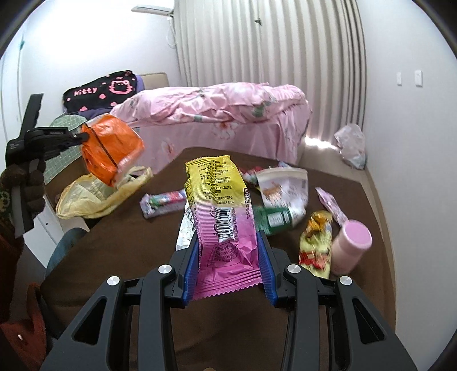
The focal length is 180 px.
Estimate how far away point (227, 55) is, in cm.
193.9
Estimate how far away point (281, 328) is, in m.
0.15
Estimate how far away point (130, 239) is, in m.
0.25
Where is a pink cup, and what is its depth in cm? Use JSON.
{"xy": [353, 240], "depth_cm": 17.6}
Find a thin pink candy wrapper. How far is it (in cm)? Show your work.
Location: (218, 193)
Edge pixels: (195, 228), (254, 221)
Size in the image = sqrt((254 - 195)^2 + (228 - 221)^2) = 59 px
Physical size ≈ 4.1 cm
Depth = focal length * physical size / size in the image = 180 * 4.1 / 59 = 12.5 cm
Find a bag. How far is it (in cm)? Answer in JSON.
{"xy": [111, 149], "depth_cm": 27.3}
